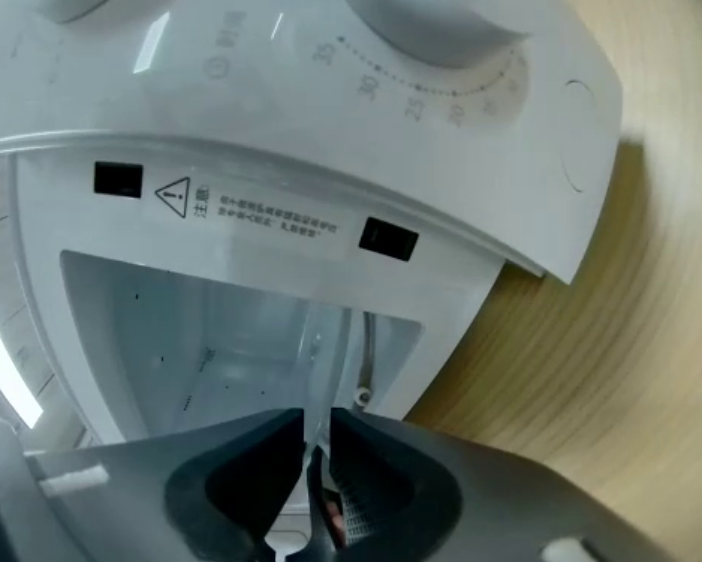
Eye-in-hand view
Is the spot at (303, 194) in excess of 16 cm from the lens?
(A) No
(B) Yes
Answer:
(A) No
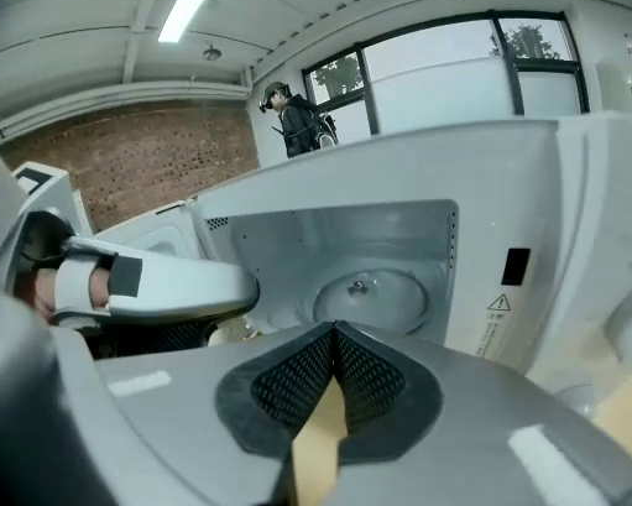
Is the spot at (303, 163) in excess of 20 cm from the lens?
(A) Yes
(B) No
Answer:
(B) No
